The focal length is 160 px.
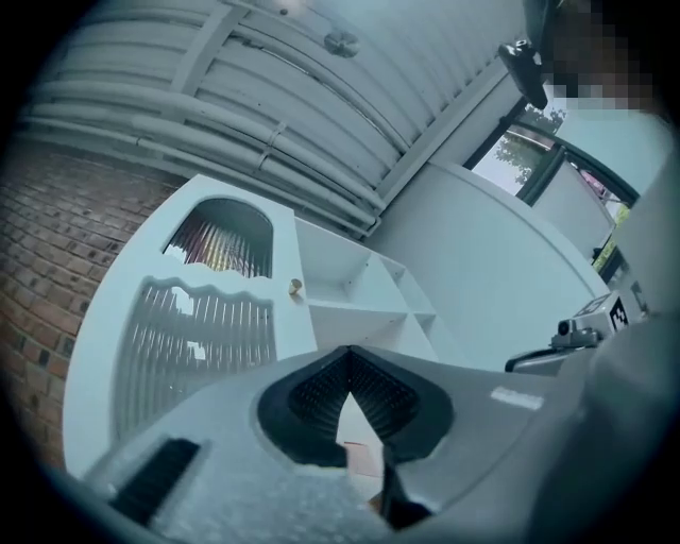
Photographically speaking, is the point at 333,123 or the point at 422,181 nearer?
the point at 333,123

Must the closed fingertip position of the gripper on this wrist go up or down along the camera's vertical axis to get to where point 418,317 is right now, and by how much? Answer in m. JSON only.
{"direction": "down", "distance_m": 0.141}

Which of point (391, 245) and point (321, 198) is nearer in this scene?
point (321, 198)

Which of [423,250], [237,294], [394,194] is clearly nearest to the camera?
[237,294]

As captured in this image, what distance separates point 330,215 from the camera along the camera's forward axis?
3.982ft

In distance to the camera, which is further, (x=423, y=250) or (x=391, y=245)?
(x=391, y=245)

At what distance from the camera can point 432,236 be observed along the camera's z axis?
112.2 centimetres

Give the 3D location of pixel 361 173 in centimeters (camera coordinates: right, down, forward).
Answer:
(17.4, -93.4, 141.1)

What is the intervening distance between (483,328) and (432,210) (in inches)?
36.88

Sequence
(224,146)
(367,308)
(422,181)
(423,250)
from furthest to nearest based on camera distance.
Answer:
(422,181) → (423,250) → (224,146) → (367,308)

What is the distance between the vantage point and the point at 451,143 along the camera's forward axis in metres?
1.079

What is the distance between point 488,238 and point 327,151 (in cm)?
138.0

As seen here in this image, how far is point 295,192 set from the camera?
40.26 inches

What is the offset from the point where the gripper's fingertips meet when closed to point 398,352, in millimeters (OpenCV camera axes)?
(183, 233, 392)

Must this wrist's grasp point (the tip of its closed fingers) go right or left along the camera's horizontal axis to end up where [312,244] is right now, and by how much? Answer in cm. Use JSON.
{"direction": "left", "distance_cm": 12.3}

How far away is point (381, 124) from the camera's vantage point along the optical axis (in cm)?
107.8

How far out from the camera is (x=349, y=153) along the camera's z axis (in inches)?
48.64

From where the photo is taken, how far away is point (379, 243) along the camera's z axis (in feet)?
5.040

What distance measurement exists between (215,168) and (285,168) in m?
0.432

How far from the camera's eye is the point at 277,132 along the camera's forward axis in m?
0.707

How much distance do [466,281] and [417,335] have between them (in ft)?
2.245

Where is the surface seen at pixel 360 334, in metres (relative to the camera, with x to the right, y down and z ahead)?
(0.058, 0.221, 0.523)

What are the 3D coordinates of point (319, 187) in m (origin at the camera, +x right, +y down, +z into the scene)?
(-0.167, -0.563, 1.015)

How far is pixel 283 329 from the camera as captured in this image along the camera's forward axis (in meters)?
0.205

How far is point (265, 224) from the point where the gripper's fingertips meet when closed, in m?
0.346

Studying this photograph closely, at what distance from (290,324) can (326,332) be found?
213 millimetres

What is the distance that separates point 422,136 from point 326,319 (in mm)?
1819
